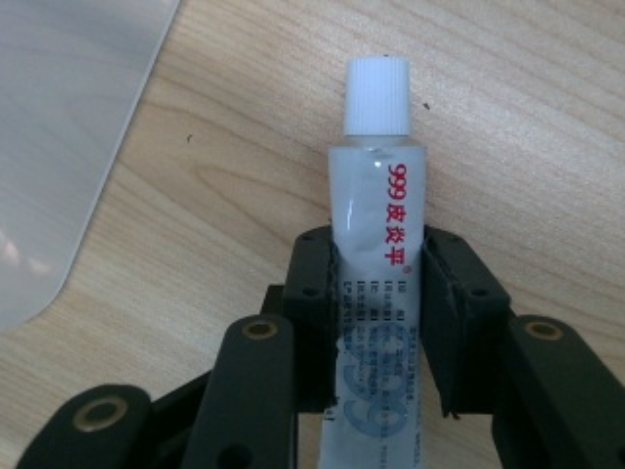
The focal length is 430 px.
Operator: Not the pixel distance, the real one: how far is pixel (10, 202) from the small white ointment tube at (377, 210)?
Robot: Around 0.107 meters.
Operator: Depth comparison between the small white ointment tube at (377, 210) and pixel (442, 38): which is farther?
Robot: I think pixel (442, 38).
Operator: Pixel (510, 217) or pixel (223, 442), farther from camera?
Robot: The farther one is pixel (510, 217).
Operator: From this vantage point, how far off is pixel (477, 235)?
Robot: It's roughly 0.107 meters from the lens.
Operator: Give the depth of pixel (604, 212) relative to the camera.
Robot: Maybe 0.101 meters.
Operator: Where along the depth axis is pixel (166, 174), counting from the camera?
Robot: Its depth is about 0.117 meters.
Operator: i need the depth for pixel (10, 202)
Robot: It's roughly 0.124 meters from the lens.
